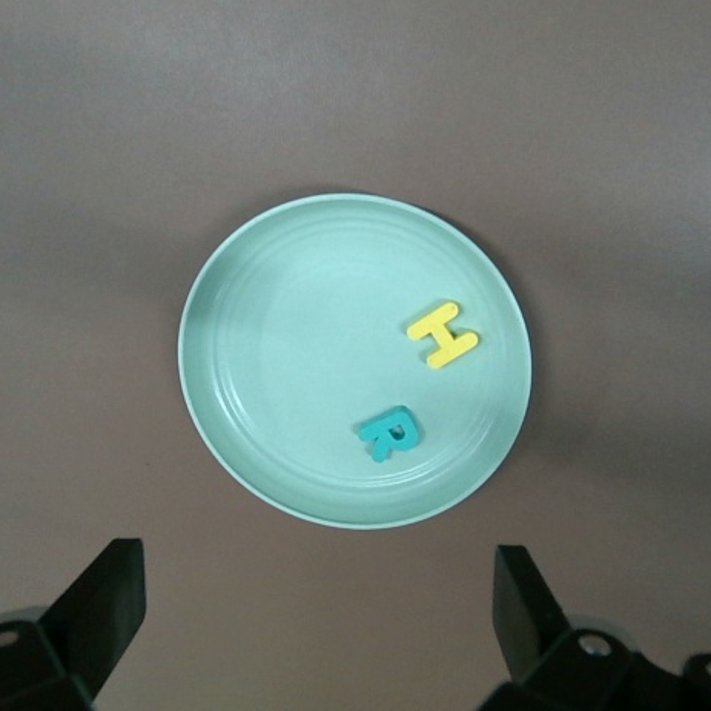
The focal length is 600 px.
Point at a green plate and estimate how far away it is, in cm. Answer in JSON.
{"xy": [297, 349], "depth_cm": 35.7}
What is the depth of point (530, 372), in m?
0.315
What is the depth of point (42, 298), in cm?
37.6
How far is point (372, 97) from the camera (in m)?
0.310
